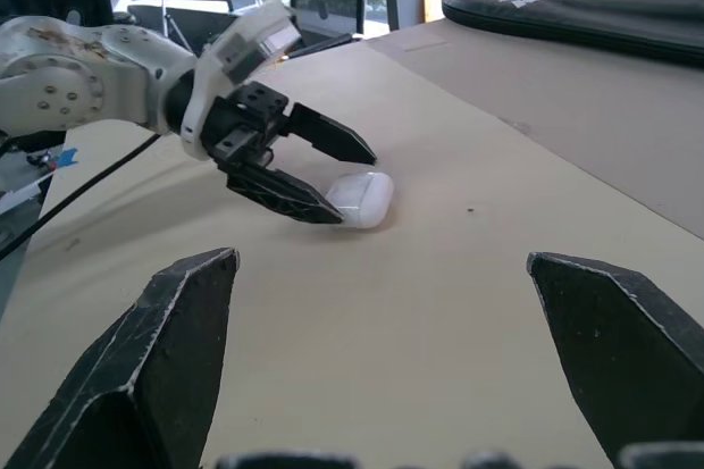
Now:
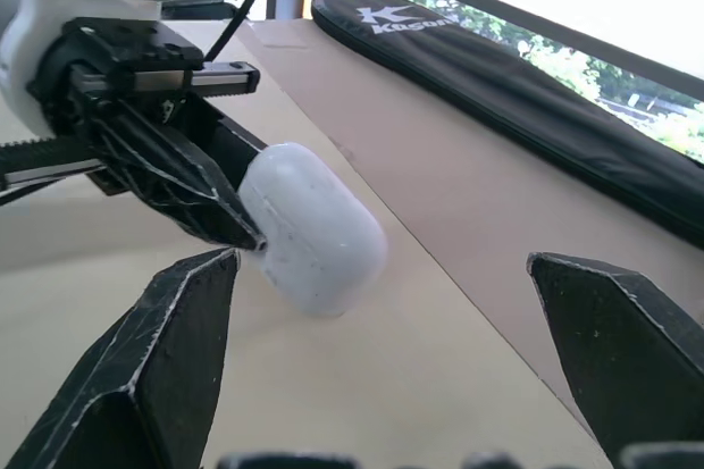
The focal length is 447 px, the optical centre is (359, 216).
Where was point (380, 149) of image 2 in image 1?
[557, 115]
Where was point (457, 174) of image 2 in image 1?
[661, 122]
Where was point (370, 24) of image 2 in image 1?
[510, 1]
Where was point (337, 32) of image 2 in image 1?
[476, 19]
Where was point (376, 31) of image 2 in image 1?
[518, 5]
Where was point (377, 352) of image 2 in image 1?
hidden
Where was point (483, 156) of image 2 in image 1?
[690, 97]
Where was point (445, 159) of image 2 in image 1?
[640, 110]
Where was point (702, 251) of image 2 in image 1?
out of view
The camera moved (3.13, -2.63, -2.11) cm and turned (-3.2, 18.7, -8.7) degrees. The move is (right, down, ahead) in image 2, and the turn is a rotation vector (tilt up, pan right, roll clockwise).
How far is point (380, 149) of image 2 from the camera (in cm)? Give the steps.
Same point in image 1: (557, 115)
Lens distortion: small
Without the rotation = (557, 115) rotated by (3.2, -18.7, 8.7) degrees = (415, 117)
Disparity in x = 415 - 380 = 35 px
Pixels from centre = 415 - 359 = 56 px
Depth = (focal length × move right - pixels from centre × move ahead) / disparity = (447 × 3.13 - 56 × (-2.11)) / 35 = (1399.11 - (-118.16)) / 35 = 1517.27 / 35 = 43.4 cm
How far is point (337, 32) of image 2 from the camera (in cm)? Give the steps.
Same point in image 1: (476, 19)
Lens distortion: small
Without the rotation = (476, 19) rotated by (3.2, -18.7, 8.7) degrees = (359, 6)
Disparity in y = 6 - 32 = -26 px
Pixels from centre = 6 - 216 = -210 px
Depth = (focal length × move down - pixels from centre × move ahead) / disparity = (447 × (-2.63) - (-210) × (-2.11)) / (-26) = (-1175.61 - 443.1) / (-26) = -1618.71 / (-26) = 62.3 cm
